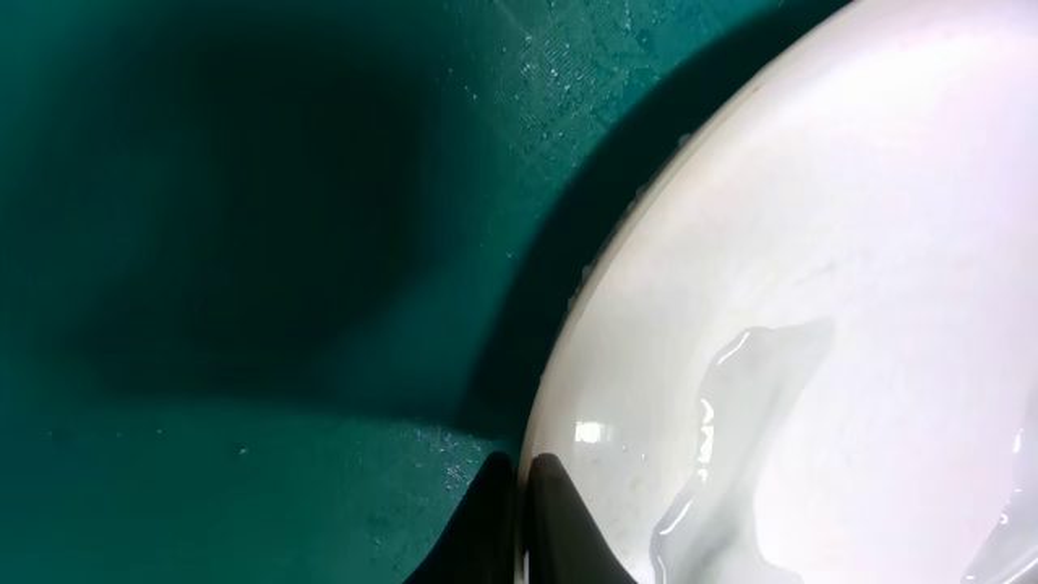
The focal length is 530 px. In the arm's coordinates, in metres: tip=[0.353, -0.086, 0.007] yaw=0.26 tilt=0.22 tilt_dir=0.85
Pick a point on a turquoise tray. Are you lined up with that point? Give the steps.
Turquoise tray: pixel (536, 65)
Going straight down, the gripper lands at: (504, 434)
Offset right in the picture ≈ 0.006 m
Offset up in the picture ≈ 0.070 m
Picture right, in the arm's axes = (cos(yaw), sin(yaw)) = (cos(0.26), sin(0.26)) = (0.966, 0.257)
Picture up, in the arm's axes = (-sin(yaw), cos(yaw)) = (-0.257, 0.966)
Move = offset right · picture right + offset up · picture up = 0.006 · (0.966, 0.257) + 0.070 · (-0.257, 0.966) = (-0.012, 0.069) m
New position = tip + move = (0.353, -0.086) + (-0.012, 0.069) = (0.341, -0.017) m
Length of the move = √((-0.012)² + 0.069²) = 0.070 m
Lined up (within 0.02 m)? 0.070 ≥ 0.02, so no
